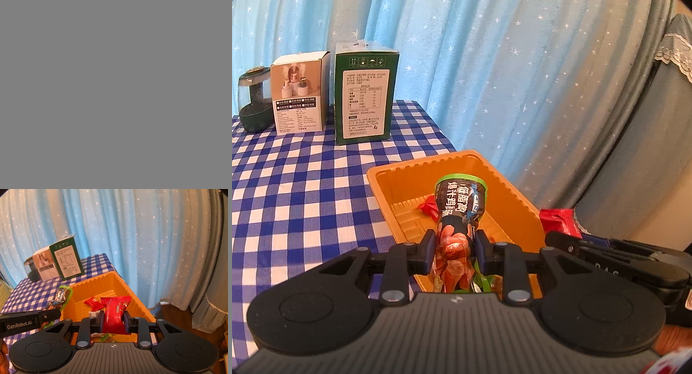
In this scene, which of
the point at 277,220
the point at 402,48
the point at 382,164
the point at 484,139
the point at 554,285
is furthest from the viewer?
the point at 484,139

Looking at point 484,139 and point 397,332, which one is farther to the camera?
point 484,139

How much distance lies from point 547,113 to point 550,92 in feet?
0.360

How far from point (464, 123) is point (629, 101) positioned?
33.19 inches

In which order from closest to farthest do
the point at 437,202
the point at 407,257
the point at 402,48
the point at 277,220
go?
the point at 407,257
the point at 437,202
the point at 277,220
the point at 402,48

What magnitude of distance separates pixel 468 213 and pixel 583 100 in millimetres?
1003

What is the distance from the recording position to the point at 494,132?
2.853 ft

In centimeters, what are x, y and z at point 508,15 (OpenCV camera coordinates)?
(18.0, -56.9, 55.8)

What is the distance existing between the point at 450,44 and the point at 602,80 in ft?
2.328

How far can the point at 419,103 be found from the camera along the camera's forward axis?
736mm

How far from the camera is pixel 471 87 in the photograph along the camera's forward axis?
0.745 meters

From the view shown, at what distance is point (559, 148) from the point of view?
40.18 inches

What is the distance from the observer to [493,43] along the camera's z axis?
632 millimetres

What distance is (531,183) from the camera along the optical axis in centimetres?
119.5

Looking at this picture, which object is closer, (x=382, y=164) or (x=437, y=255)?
(x=437, y=255)

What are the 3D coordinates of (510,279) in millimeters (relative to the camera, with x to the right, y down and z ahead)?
(19, 35, 69)

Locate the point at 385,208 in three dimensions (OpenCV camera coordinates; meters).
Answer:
(-0.088, 0.033, 0.255)

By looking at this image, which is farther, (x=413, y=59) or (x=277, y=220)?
(x=413, y=59)

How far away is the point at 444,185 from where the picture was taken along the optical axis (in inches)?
7.21

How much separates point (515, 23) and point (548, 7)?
15.1cm

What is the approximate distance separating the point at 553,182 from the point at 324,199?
1.106 meters

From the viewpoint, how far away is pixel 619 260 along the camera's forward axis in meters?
0.096

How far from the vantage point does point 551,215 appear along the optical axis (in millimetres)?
201
